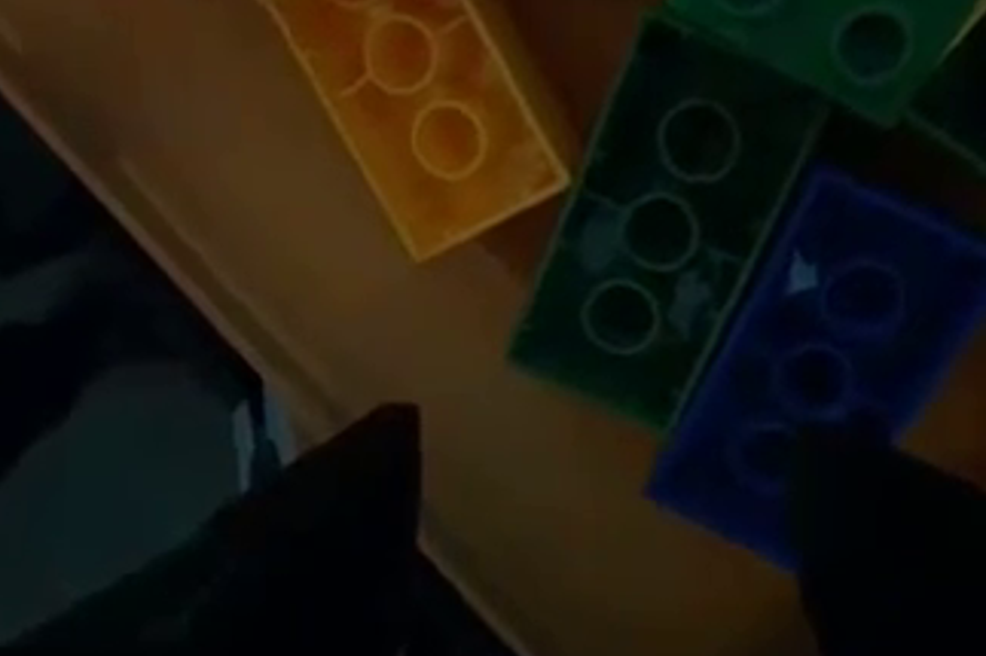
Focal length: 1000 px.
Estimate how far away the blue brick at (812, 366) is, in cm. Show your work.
Actual span ≈ 3.1 cm
Edges: (733, 325), (914, 420)
Span in pixels = sqrt((914 - 733)^2 + (420 - 325)^2) = 204 px
Distance from the camera = focal length * actual span / span in pixels = 1000 * 3.1 / 204 = 15.2 cm
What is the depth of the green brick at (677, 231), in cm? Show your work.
Actual span ≈ 3.0 cm
Edges: (578, 184), (749, 266)
Span in pixels = sqrt((749 - 578)^2 + (266 - 184)^2) = 190 px
Distance from the camera = focal length * actual span / span in pixels = 1000 * 3.0 / 190 = 15.8 cm
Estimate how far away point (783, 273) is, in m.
0.15
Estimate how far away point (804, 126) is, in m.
0.15
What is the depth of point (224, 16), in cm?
17.4
